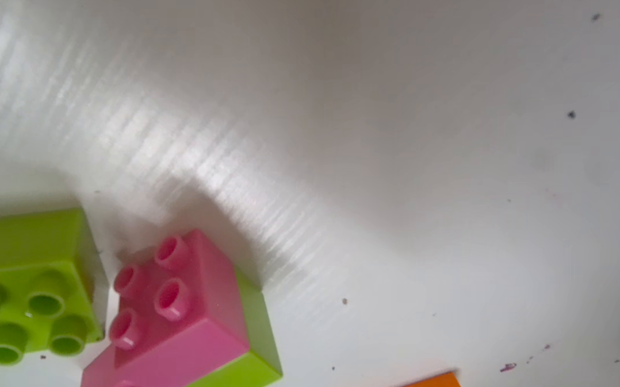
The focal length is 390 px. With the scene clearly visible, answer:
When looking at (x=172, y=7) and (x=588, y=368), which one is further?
(x=588, y=368)

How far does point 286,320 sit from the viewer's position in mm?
147

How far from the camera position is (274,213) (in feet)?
0.378

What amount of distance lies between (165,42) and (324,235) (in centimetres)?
7.2

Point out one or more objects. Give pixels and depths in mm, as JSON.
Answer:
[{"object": "lime brick", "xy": [20, 286], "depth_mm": 77}]

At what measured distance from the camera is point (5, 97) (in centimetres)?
7.4

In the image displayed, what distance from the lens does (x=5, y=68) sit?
2.80 inches

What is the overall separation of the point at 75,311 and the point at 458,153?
4.52 inches

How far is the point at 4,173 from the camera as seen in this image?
8.2 cm

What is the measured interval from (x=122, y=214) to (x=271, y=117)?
0.047m

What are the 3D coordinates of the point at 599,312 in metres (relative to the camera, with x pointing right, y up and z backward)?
(0.135, -0.055, -0.212)

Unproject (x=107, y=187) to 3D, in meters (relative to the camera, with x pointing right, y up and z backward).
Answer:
(-0.053, 0.002, -0.093)

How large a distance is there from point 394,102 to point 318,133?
20 millimetres

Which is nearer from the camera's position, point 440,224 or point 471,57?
point 471,57

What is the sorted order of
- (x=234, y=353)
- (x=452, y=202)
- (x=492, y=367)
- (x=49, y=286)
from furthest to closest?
(x=492, y=367) > (x=452, y=202) > (x=234, y=353) > (x=49, y=286)

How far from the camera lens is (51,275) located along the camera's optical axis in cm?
7.9

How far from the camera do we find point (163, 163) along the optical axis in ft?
0.310

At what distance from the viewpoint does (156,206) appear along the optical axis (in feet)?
0.330
